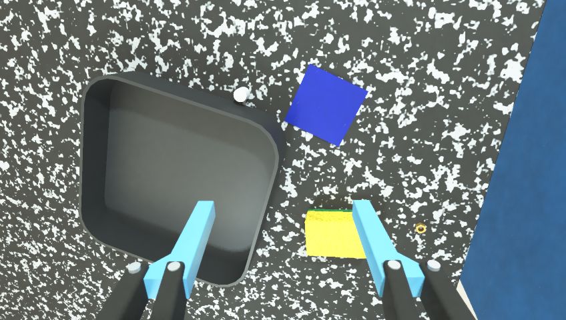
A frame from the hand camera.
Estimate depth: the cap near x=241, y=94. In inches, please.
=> 17.6 in or so.
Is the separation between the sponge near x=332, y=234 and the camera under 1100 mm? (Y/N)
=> Y
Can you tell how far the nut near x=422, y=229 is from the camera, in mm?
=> Depth: 481 mm.
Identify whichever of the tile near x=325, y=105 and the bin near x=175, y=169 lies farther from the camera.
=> I'd go with the bin.
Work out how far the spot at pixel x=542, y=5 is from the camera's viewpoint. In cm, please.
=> Its depth is about 36.3 cm.
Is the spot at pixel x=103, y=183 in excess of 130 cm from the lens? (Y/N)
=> N
